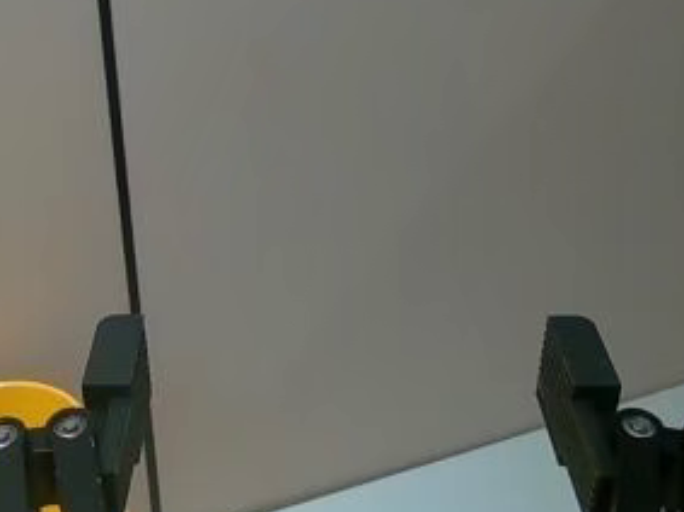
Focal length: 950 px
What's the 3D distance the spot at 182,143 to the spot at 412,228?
I get 111 mm.

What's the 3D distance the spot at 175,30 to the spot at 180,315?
I get 120 mm.

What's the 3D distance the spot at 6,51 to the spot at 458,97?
I get 169 mm.

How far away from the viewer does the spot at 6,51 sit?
Its depth is about 285 mm.

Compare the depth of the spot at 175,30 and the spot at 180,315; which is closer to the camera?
It looks like the spot at 175,30 is nearer.

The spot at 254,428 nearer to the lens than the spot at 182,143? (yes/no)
no

